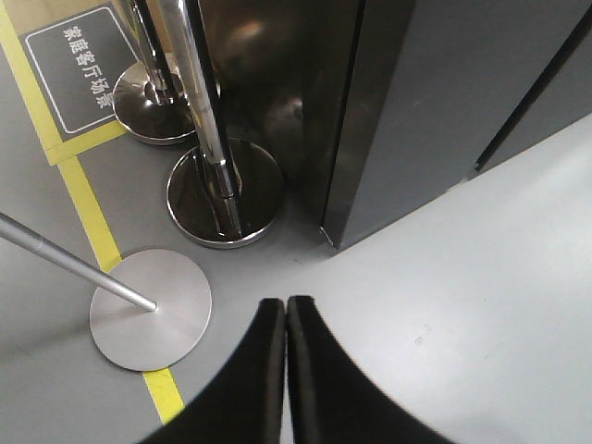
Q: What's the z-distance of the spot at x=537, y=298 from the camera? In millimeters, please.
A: 1088 mm
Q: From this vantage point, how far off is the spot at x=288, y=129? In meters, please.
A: 0.982 m
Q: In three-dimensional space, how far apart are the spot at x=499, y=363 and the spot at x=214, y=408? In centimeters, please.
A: 111.1 cm
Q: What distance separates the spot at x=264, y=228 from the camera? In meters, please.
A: 1.121 m
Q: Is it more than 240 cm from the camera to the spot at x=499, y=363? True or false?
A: False
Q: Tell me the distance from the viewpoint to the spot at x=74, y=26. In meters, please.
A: 1.433 m
